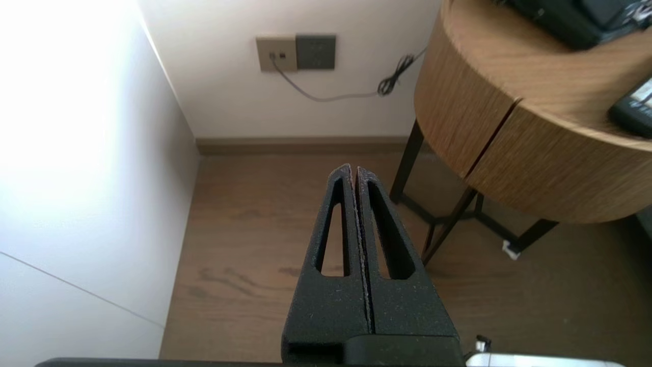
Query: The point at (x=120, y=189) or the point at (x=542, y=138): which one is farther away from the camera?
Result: The point at (x=120, y=189).
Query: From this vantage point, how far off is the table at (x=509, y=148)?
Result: 0.408 metres.
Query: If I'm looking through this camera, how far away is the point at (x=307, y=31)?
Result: 0.722 metres.
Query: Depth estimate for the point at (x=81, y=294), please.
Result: 0.513 metres.
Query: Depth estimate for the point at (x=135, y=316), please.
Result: 0.668 metres.
